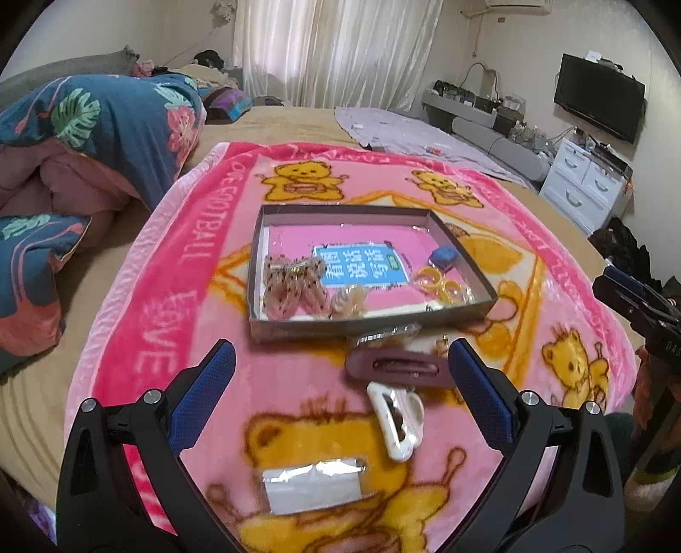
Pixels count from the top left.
the pink bear blanket seen at (179, 264) range from camera ... 327 mm
which farther the shallow grey box seen at (370, 327) vs the small blue box seen at (443, 257) ... the small blue box
camera range to point (538, 139) ... 1405 mm
more remote of point (373, 124) and the maroon hair clip seen at (400, 367) ... point (373, 124)
point-to-point distance the small blue box seen at (443, 257)–the maroon hair clip seen at (400, 367) ... 202 mm
